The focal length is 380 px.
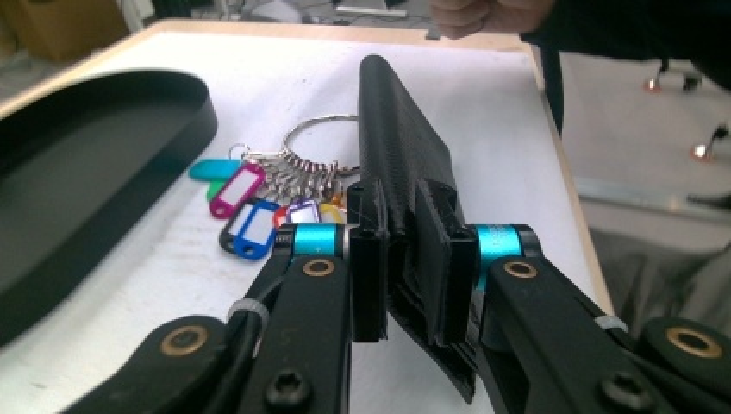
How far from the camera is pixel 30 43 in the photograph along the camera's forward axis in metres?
1.987

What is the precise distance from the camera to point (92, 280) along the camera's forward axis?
0.217m

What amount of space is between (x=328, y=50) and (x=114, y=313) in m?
0.370

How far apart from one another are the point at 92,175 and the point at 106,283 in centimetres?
11.8

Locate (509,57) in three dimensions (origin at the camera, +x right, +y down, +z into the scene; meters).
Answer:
(0.169, -0.175, 0.437)

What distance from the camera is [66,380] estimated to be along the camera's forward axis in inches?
6.92

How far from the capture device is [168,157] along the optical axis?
0.268m

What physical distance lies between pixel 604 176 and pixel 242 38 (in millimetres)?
1312

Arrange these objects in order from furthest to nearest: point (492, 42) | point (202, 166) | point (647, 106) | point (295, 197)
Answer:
point (647, 106)
point (492, 42)
point (202, 166)
point (295, 197)

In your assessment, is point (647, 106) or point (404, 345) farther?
point (647, 106)

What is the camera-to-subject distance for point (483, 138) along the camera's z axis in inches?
12.42

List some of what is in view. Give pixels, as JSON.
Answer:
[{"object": "wallet", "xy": [397, 147]}]

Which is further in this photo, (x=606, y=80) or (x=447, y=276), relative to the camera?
(x=606, y=80)

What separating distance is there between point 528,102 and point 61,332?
39.4cm

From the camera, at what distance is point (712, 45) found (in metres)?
0.330

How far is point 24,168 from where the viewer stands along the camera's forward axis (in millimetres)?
296

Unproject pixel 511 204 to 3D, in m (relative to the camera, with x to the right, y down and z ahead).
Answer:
(0.100, -0.002, 0.257)

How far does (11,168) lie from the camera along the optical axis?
0.294 metres
